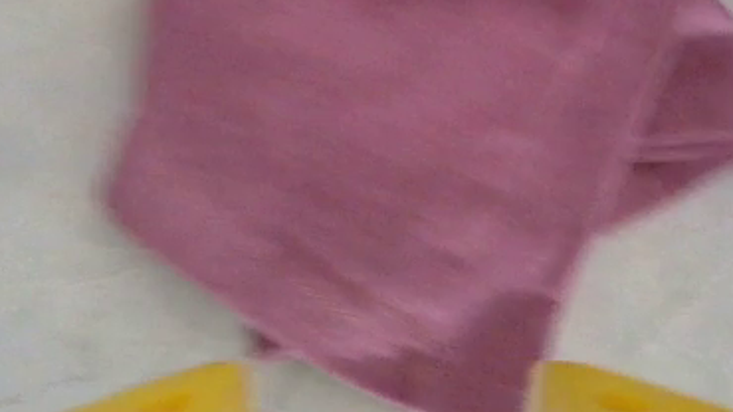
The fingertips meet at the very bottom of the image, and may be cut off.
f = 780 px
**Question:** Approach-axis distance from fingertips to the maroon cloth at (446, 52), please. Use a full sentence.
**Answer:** The forward offset of the maroon cloth from the gripper's fingertips along the gripper's pointing direction is 12.4 cm.

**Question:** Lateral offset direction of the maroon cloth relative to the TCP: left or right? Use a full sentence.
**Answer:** In this image, the maroon cloth sits on the gripper's right.

